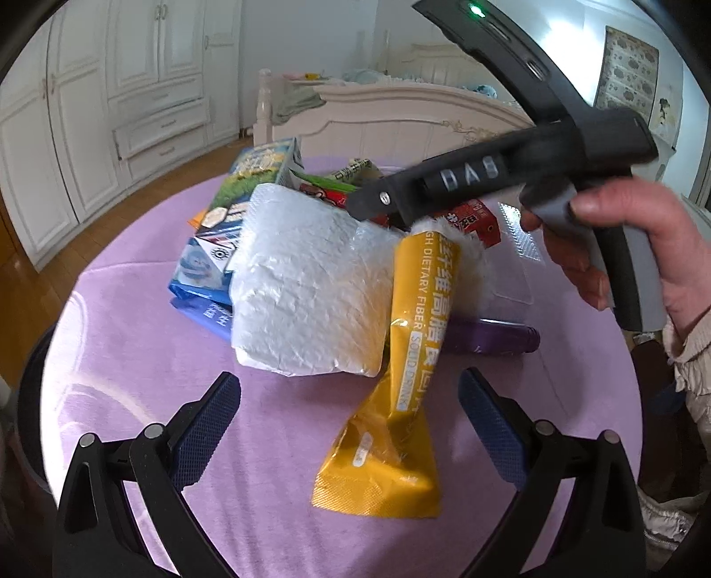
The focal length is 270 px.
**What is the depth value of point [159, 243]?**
It's roughly 8.4 inches from the lens.

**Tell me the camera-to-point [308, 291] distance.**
Approximately 5.1 inches.

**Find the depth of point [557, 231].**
It's about 5.0 inches away.

